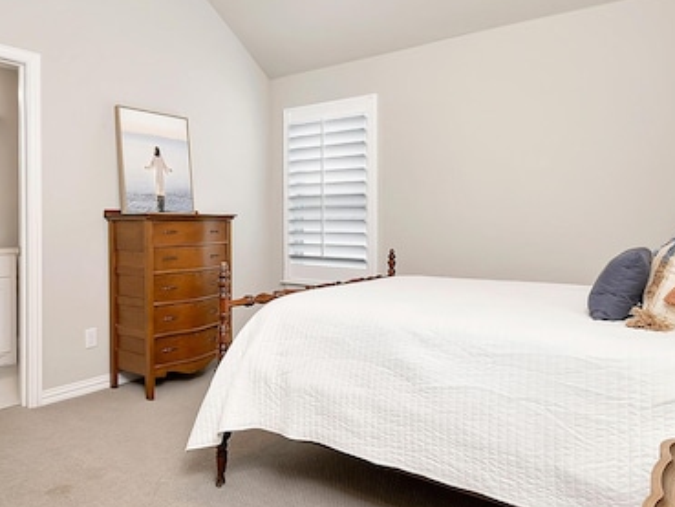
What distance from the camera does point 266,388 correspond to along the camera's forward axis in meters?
2.25

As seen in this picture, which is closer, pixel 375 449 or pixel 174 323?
pixel 375 449

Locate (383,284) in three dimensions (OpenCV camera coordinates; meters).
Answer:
(0.23, 0.16, 2.98)

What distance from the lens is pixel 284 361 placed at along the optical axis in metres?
2.23

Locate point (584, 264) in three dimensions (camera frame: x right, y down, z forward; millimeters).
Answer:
(1394, 53, 3295)

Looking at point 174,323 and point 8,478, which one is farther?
point 174,323

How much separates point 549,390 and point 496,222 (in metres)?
2.02

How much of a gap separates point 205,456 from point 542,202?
234 centimetres

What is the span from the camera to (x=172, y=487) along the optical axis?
7.50 feet

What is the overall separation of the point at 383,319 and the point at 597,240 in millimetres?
1768

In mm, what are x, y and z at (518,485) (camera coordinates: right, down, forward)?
(531, 683, 1749)

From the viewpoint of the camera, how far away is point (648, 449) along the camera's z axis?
157cm

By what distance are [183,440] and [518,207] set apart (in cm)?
233

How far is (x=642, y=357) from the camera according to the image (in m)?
1.61

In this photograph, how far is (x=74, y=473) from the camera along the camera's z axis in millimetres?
2400

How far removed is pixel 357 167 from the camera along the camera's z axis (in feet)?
13.7

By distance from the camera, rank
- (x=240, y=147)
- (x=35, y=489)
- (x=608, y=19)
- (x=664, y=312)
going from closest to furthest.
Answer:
(x=664, y=312)
(x=35, y=489)
(x=608, y=19)
(x=240, y=147)

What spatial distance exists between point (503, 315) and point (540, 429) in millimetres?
415

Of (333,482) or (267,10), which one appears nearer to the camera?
(333,482)

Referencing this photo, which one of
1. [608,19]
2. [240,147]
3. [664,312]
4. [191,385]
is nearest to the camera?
[664,312]

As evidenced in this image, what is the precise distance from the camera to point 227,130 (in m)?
4.35

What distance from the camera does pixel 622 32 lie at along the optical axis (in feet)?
9.99

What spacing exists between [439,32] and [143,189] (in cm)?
222
